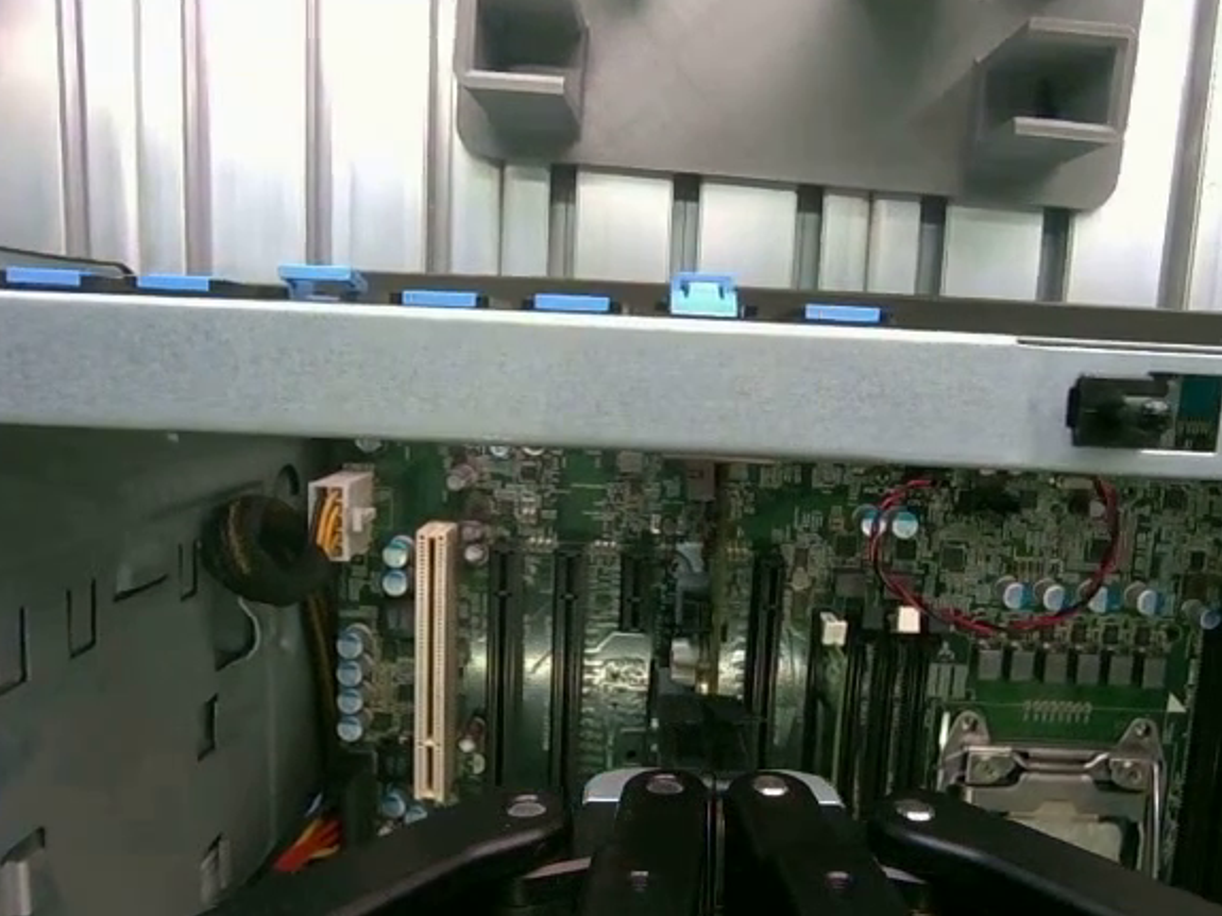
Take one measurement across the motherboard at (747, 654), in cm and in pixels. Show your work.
Real size ≈ 27.2 cm
Edges: (341, 634), (1197, 678)
Size in pixels = √((1197 - 341)² + (678 - 634)²) = 857 px
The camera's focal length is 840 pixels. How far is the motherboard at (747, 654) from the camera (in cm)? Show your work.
Distance from the camera = focal length × real size / size in pixels = 840 × 27.2 / 857 = 26.7 cm
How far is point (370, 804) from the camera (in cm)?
26.6
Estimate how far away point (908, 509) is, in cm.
25.9
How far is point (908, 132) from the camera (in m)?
0.26
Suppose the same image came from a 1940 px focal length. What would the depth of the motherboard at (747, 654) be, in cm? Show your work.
Distance from the camera = focal length × real size / size in pixels = 1940 × 27.2 / 857 = 61.6 cm
